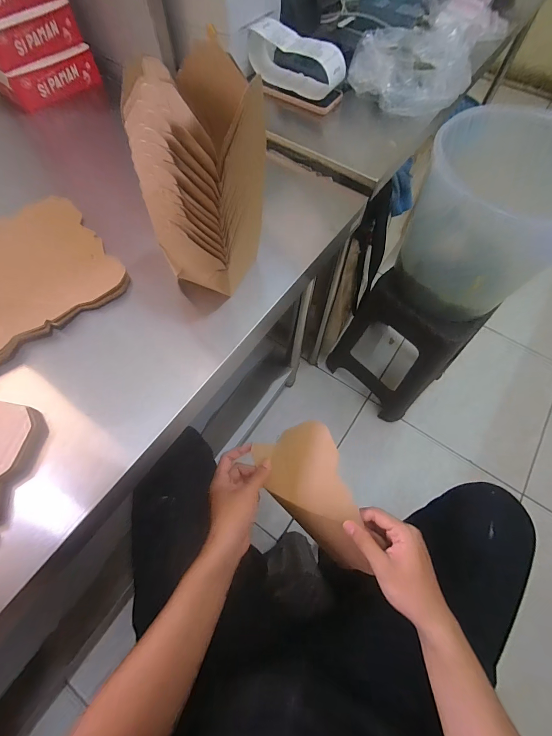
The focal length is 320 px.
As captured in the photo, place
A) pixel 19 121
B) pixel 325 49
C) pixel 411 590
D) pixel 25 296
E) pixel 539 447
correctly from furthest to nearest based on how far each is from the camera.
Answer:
pixel 539 447 > pixel 19 121 > pixel 325 49 > pixel 25 296 > pixel 411 590

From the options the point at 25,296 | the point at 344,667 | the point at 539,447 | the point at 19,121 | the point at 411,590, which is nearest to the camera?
the point at 411,590

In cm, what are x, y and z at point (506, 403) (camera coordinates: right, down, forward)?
(93.2, 14.3, 128.3)

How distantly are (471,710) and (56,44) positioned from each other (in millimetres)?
1169

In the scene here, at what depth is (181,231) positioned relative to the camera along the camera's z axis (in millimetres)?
347

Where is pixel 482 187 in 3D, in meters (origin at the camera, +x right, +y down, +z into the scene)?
(0.463, -0.405, 0.714)

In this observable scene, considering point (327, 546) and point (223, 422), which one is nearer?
point (327, 546)

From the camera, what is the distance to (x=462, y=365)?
1.275 m

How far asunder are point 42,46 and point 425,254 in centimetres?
86.4

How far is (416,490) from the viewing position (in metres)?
1.104

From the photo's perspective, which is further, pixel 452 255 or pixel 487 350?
pixel 487 350

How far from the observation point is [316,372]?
1.244m

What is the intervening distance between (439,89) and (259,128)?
55.5 cm

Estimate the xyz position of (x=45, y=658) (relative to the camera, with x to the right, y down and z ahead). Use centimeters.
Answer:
(-55.3, 69.6, 76.2)

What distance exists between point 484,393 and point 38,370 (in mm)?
1440

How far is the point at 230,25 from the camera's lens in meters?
0.587

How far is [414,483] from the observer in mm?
1115

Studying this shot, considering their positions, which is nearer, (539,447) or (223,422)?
(223,422)

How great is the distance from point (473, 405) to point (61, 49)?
5.166 feet

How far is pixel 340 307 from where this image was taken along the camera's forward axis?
98.0 centimetres

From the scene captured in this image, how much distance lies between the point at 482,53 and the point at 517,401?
1134mm

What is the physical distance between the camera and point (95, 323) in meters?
0.459

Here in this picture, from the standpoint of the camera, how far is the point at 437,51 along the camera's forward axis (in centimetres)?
65.8
